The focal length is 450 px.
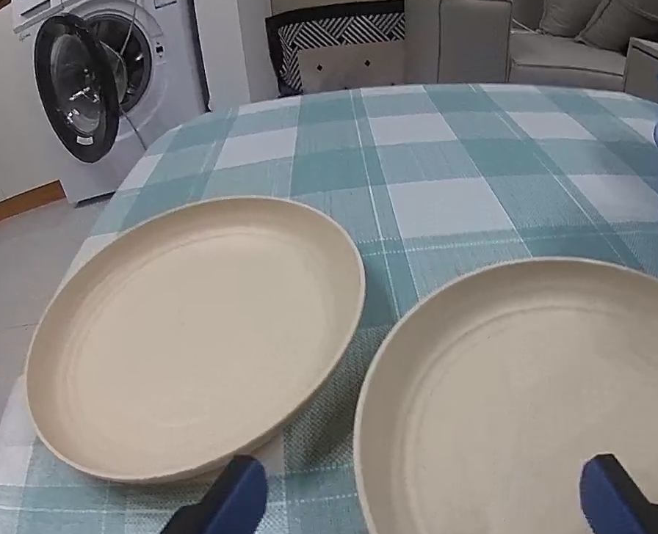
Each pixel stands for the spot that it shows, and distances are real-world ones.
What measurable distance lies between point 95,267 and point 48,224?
151.9cm

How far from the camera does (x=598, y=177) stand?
1.075 ft

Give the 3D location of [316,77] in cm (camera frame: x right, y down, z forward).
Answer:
(-8.0, -79.0, 176.8)

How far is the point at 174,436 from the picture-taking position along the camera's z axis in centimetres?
19.3

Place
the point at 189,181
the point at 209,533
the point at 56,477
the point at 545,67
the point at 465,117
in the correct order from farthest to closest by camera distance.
1. the point at 545,67
2. the point at 465,117
3. the point at 189,181
4. the point at 56,477
5. the point at 209,533

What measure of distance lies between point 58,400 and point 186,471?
0.113 meters

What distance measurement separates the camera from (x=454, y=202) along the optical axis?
1.024 ft

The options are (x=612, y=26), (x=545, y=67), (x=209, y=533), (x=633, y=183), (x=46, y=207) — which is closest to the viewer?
(x=209, y=533)

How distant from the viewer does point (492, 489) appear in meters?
0.142

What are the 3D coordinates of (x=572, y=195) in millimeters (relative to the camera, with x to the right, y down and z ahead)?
(183, -61, 308)

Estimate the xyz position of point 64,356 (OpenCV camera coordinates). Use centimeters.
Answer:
(-16.0, 4.5, 23.2)

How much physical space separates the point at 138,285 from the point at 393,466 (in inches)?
7.90

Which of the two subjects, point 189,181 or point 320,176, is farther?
point 189,181

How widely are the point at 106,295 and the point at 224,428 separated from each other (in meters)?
0.134

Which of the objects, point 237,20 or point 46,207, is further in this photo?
point 46,207

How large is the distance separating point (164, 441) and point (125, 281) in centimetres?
12.4

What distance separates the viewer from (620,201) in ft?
0.979

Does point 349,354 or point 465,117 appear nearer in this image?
point 349,354

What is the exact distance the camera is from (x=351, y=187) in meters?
0.344

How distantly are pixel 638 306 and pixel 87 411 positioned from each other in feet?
0.949

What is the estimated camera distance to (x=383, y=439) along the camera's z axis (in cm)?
15.4

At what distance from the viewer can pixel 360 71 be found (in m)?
1.750

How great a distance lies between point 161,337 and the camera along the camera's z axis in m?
0.240
